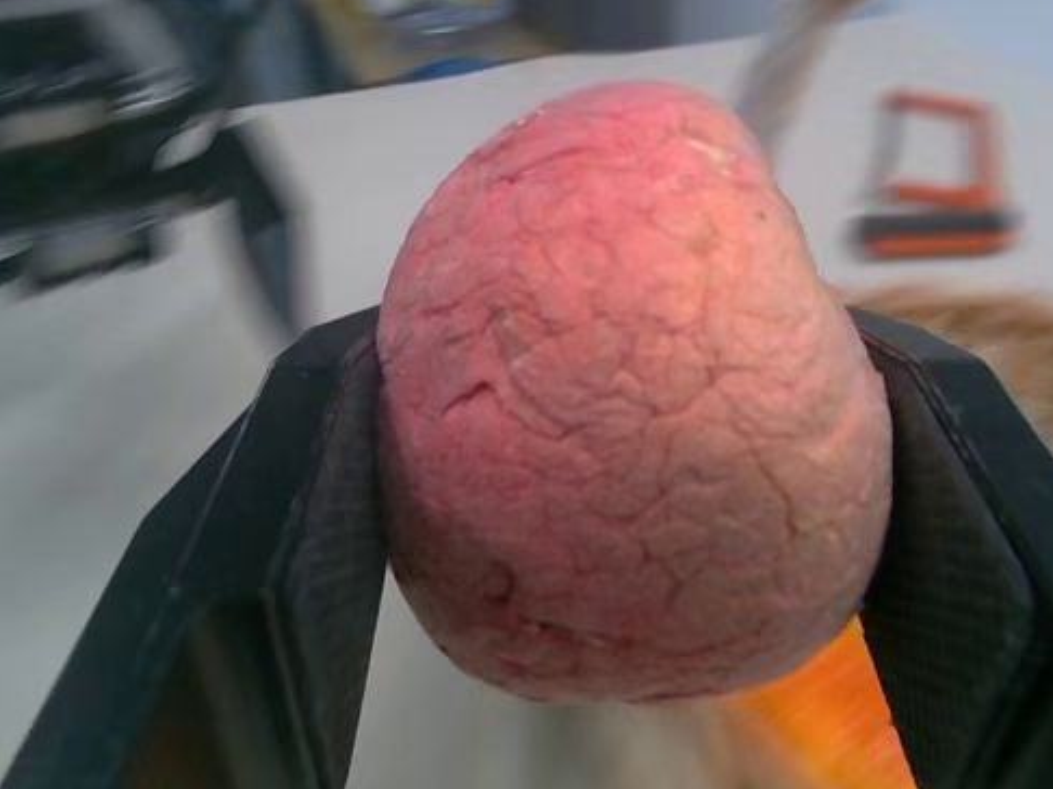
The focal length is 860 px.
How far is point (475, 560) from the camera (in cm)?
7.0
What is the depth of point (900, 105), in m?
0.618
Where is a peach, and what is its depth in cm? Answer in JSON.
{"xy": [629, 384], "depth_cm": 6.5}
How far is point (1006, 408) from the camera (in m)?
0.070
